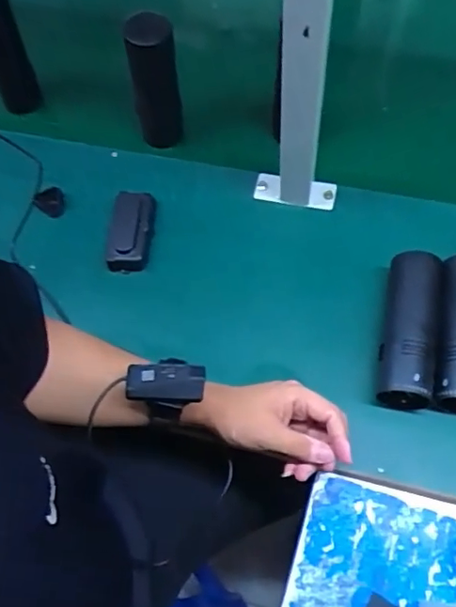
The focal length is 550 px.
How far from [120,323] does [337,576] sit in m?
0.366

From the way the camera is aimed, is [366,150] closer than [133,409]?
No

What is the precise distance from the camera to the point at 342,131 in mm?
783

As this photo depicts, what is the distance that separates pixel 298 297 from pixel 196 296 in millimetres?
126

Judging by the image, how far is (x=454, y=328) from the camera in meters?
0.559

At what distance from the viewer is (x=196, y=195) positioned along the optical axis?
72.2 centimetres

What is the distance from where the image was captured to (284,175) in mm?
676

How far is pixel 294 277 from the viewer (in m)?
0.673

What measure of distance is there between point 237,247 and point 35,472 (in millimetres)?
414

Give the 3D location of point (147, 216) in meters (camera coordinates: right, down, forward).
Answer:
(-0.099, -0.106, 0.685)

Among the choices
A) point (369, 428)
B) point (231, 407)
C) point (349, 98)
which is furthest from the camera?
point (349, 98)

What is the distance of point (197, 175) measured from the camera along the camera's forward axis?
2.393ft

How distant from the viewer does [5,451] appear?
0.331 metres

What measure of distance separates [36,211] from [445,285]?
510 millimetres

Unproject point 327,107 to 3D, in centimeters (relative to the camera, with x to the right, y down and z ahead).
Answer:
(13.2, -25.9, 74.4)

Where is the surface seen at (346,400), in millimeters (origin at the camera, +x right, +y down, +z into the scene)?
(127, 104, 590)

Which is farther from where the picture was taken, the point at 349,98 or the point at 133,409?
the point at 349,98

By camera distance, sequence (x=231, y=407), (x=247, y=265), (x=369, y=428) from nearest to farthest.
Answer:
(x=231, y=407) < (x=369, y=428) < (x=247, y=265)

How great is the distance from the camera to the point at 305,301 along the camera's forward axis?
657 mm

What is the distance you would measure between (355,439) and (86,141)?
53.0cm

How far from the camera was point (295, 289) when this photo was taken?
0.668m

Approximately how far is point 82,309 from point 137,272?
0.082 m

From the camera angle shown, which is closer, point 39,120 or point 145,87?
point 145,87
